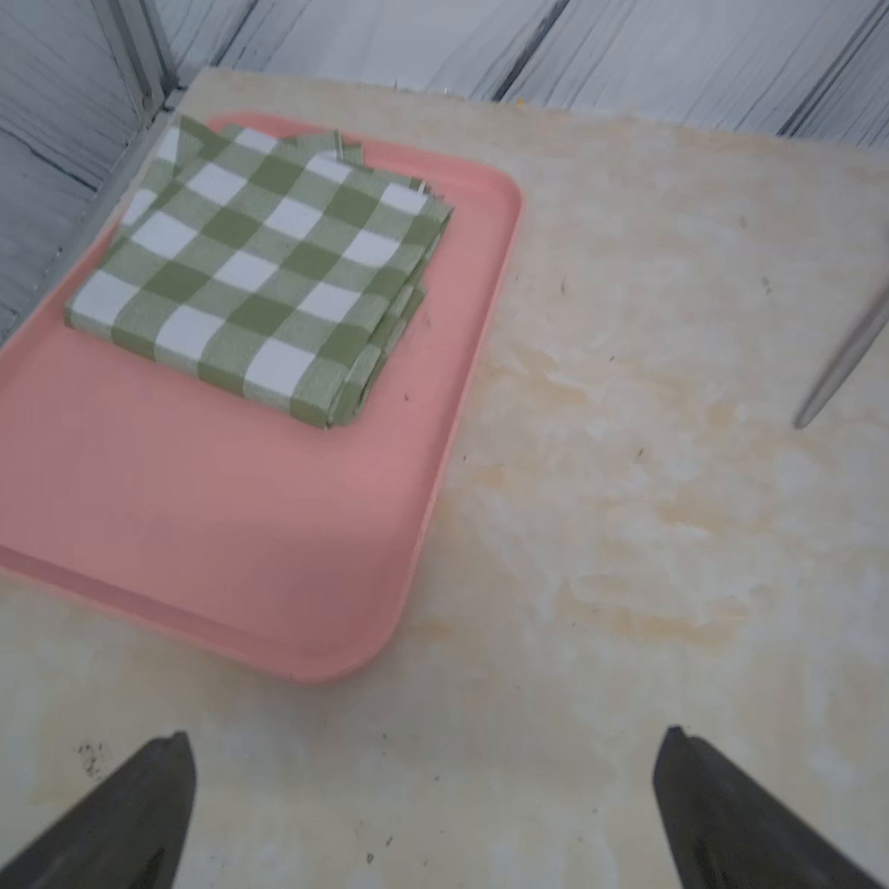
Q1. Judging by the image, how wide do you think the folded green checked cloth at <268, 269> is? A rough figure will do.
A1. 0.17 meters.

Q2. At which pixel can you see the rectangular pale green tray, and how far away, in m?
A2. I can't tell, because I don't see any rectangular pale green tray.

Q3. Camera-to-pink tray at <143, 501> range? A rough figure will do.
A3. 0.21 meters.

